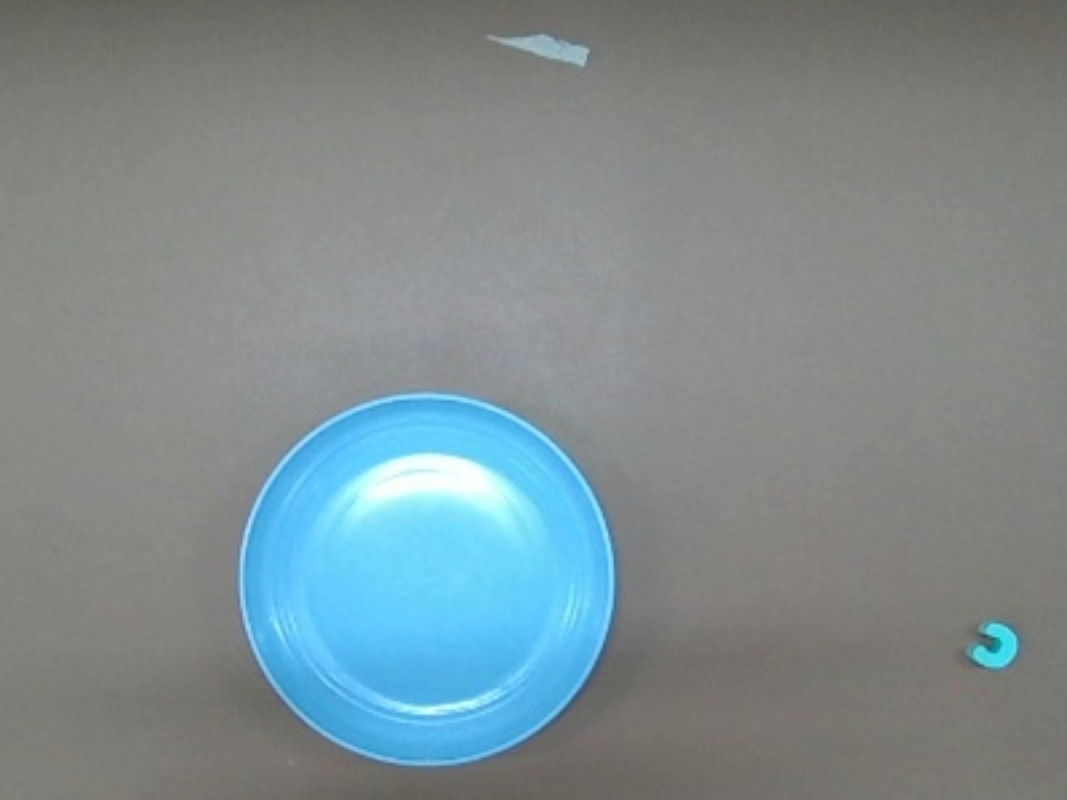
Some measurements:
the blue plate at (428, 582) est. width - 199 mm
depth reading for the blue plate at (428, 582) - 564 mm
